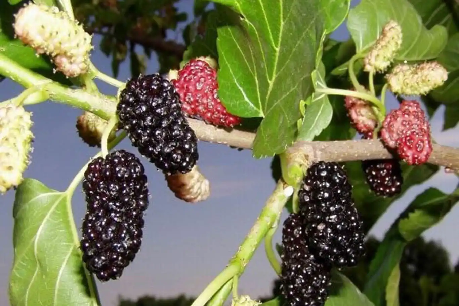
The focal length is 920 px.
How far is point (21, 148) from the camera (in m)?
0.167
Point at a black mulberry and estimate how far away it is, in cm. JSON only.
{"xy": [113, 213], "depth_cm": 16.9}
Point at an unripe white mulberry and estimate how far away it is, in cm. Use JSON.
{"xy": [55, 37], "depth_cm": 17.4}
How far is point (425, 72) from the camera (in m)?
0.220
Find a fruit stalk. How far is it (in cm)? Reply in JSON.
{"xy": [357, 95], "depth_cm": 21.5}
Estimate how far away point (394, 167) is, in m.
0.226
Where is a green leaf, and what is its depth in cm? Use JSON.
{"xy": [316, 110], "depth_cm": 22.1}
